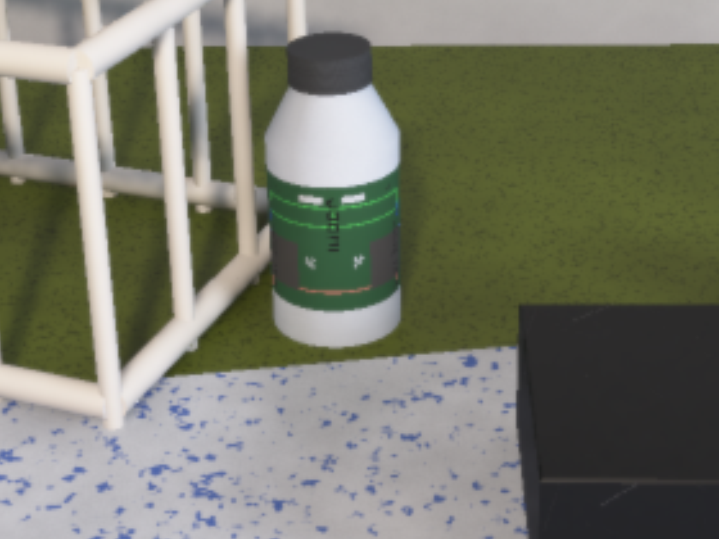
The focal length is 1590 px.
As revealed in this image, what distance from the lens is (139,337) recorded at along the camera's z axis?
1.954 ft

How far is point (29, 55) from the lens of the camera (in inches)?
18.98

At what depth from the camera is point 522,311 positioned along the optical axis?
51.2cm

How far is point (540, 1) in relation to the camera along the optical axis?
892 millimetres

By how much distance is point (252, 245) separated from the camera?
0.623 metres
